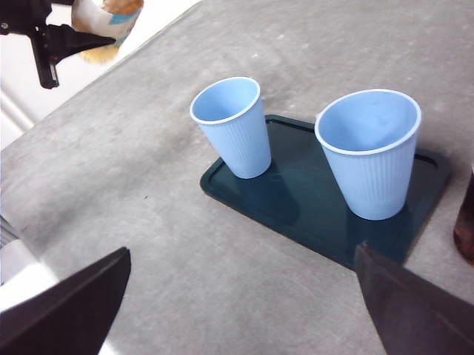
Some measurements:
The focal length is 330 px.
Q: In the approach direction, what's the distance between the fingertips and the cups?
A: Approx. 0.248 metres.
Q: What's the lateral misalignment of the cups relative to the jaws?
A: Best guess: 0.012 metres to the left.
